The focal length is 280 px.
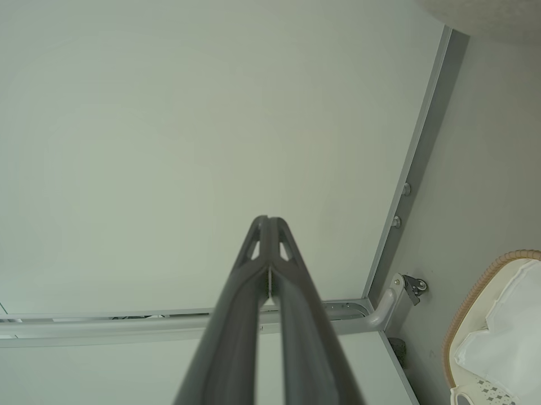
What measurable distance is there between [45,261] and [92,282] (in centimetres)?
13.5

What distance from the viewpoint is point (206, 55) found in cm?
53.6

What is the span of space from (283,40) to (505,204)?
52.1 centimetres

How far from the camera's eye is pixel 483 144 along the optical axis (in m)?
0.557

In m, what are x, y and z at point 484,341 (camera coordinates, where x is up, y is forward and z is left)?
(-0.222, 0.439, -0.341)

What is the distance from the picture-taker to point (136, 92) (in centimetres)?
55.0

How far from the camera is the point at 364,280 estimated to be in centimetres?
90.7

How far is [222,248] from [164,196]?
221mm

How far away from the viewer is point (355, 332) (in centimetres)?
81.0

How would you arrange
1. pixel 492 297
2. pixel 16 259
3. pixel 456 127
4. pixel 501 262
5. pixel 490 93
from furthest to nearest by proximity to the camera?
pixel 16 259
pixel 456 127
pixel 490 93
pixel 492 297
pixel 501 262

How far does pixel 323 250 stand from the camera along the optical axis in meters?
0.821

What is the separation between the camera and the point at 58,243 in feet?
2.284

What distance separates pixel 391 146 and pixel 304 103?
0.798 feet

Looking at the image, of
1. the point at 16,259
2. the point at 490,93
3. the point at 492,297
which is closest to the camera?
the point at 492,297

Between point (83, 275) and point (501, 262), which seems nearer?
point (501, 262)

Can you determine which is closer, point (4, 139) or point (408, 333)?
point (4, 139)

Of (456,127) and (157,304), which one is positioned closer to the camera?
(456,127)

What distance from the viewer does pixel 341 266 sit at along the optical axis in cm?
86.4

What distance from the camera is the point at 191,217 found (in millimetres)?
709

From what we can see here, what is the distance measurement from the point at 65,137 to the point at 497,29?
0.723m

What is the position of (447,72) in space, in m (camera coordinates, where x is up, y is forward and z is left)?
(0.297, 0.628, -0.403)

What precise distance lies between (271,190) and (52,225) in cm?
56.2

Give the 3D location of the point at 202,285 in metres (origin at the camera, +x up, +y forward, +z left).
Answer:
(-0.253, 0.830, 0.207)
